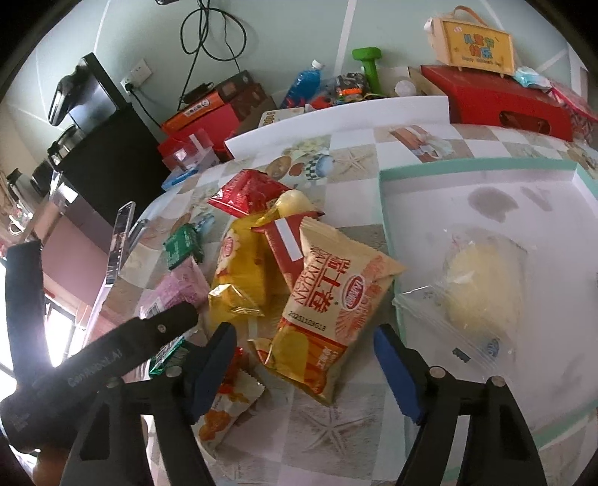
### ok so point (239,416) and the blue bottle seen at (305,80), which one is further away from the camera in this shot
I think the blue bottle seen at (305,80).

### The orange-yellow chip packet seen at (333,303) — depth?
11.7 cm, roughly.

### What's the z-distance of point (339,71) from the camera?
I'd say 46.0 cm.

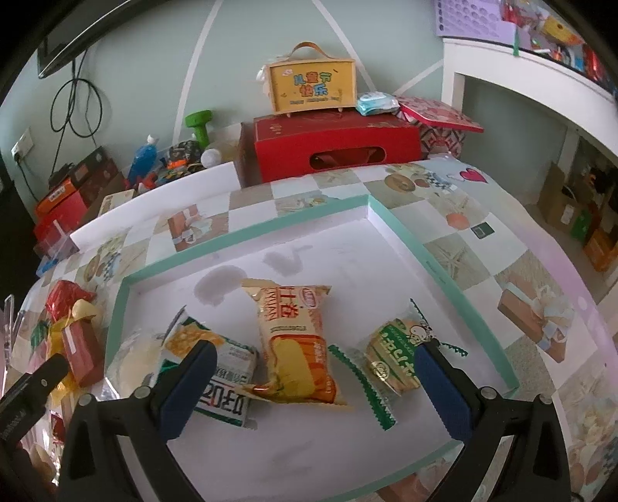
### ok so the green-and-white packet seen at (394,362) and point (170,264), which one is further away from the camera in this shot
I think point (170,264).

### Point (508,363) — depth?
11.2 cm, roughly.

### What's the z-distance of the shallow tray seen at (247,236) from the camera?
I'd say 23.2 cm.

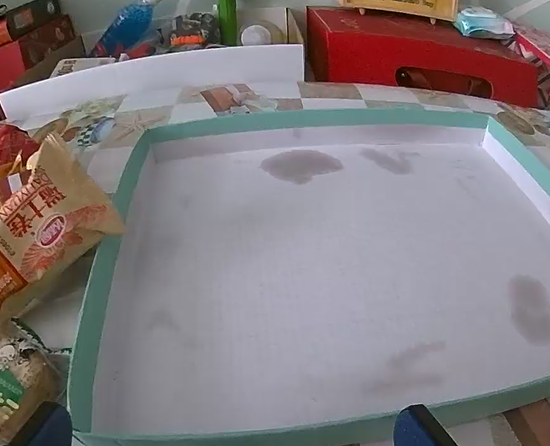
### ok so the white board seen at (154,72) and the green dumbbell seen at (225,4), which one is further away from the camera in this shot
I think the green dumbbell.

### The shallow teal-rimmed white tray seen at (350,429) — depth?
12.1 cm, roughly.

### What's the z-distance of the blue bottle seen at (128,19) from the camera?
I'd say 58.6 cm.

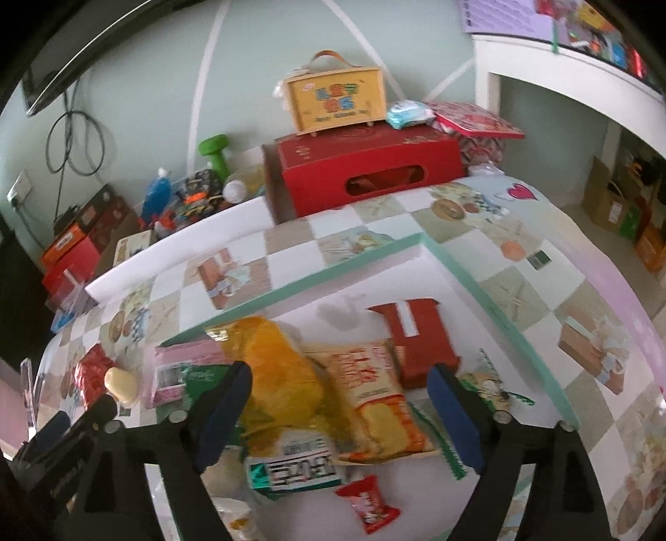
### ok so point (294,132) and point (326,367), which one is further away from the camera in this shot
I think point (294,132).

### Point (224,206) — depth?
44.7 cm, roughly.

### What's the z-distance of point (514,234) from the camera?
I'd say 24.5 cm.

